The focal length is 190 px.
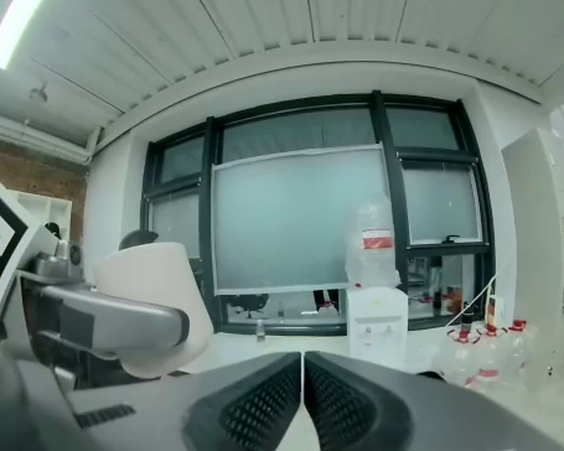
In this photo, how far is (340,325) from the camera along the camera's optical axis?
137.6 centimetres

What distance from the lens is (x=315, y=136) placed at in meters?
1.74

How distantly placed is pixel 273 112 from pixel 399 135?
1.24m

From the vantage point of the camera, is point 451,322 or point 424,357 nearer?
point 424,357

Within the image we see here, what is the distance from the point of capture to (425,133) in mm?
1481

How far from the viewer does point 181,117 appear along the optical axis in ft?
6.13

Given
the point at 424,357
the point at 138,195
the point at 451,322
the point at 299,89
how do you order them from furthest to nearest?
the point at 138,195
the point at 299,89
the point at 451,322
the point at 424,357

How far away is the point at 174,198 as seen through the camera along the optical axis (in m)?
1.97

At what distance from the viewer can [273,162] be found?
5.659 feet

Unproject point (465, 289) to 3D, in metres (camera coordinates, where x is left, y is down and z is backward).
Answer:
(-1.792, 0.547, -1.267)

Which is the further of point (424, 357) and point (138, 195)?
point (138, 195)

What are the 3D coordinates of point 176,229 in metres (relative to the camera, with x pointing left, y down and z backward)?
(1.123, 0.017, -1.899)

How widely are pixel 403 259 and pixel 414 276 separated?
0.38 m

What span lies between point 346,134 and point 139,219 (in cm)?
237.7

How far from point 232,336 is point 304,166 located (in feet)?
5.36

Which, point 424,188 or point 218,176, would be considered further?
point 218,176

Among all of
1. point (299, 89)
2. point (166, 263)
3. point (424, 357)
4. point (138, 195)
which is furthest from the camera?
point (138, 195)

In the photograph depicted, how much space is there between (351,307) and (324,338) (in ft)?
2.21

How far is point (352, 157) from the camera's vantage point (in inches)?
61.15

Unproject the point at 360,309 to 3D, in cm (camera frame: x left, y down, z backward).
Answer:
(-37.2, 39.2, -78.3)

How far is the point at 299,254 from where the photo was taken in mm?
1539

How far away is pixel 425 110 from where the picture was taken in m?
1.51

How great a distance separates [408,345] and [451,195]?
51.32 inches
